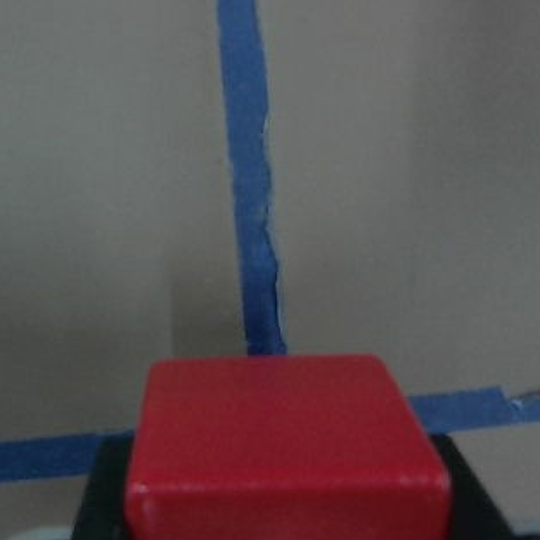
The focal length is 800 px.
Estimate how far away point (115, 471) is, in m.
0.140
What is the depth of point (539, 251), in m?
0.185
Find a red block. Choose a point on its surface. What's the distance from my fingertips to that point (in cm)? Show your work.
Where the fingertips would meet: at (272, 479), depth ≈ 16.0 cm
Red block: at (288, 478), depth ≈ 13.4 cm
Forward = object depth − fingertip depth = 13.4 − 16.0 = -2.6 cm
Right of the fingertips ≈ 0.1 cm
Down from the fingertips ≈ -1.0 cm
Distance = √(forward² + right² + down²) = √((-2.6)² + 0.1² + (-1.0)²) = 2.8 cm
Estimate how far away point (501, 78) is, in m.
0.180
